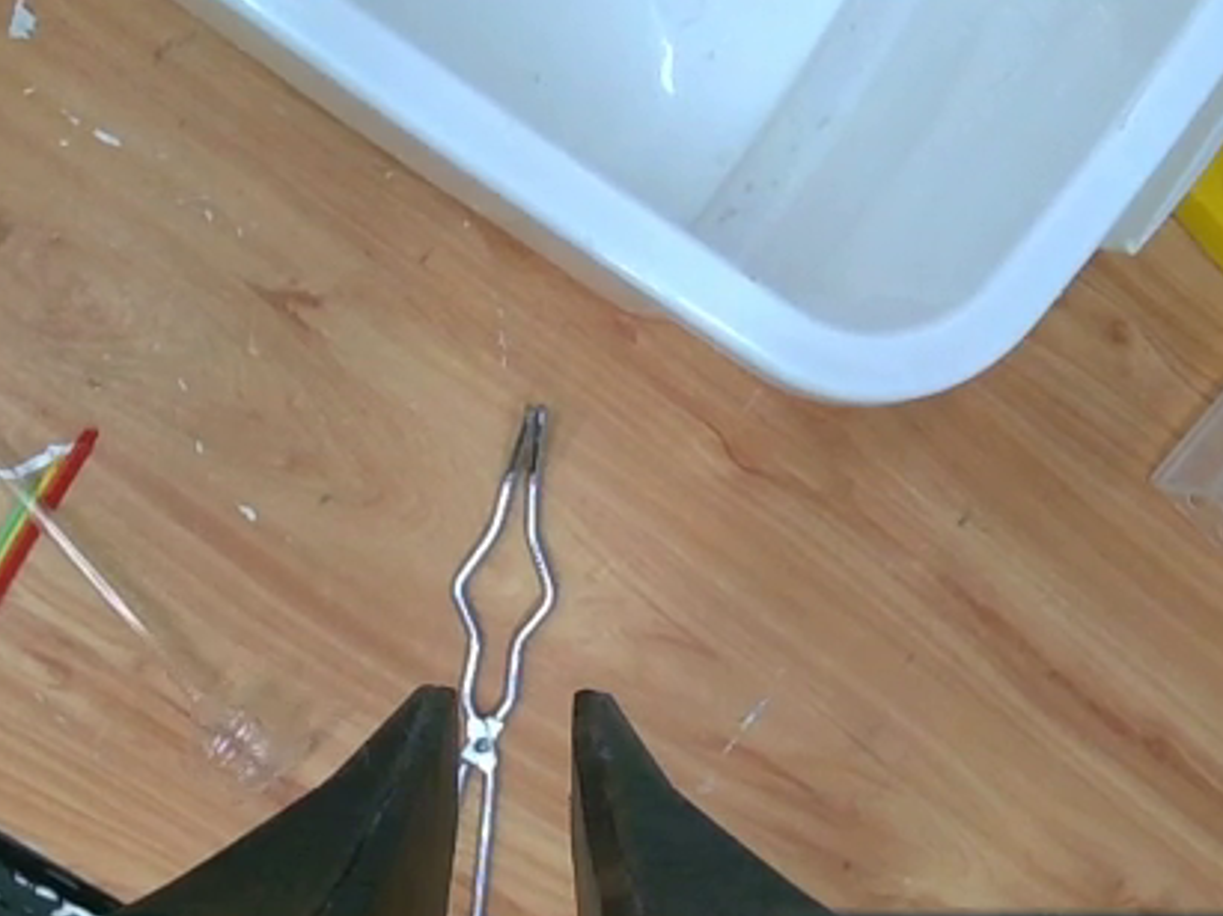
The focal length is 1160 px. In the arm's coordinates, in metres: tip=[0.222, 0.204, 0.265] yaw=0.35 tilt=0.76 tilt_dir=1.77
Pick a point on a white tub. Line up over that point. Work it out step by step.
White tub: pixel (840, 105)
Spot straight below the gripper: (434, 537)
Error right in the image ≈ 0.136 m
Error up in the image ≈ 0.146 m
Image right, in the arm's axes = (cos(yaw), sin(yaw)) = (cos(0.35), sin(0.35)) = (0.939, 0.343)
Image up, in the arm's axes = (-sin(yaw), cos(yaw)) = (-0.343, 0.939)
Move = error right × image right + error up × image up = 0.136 × (0.939, 0.343) + 0.146 × (-0.343, 0.939) = (0.078, 0.184) m
Target = tip + move = (0.222, 0.204) + (0.078, 0.184) = (0.300, 0.388) m
Distance to move = √(0.078² + 0.184²) = 0.200 m
Lined up before the move (within 0.02 m)? 0.200 ≥ 0.02, so no
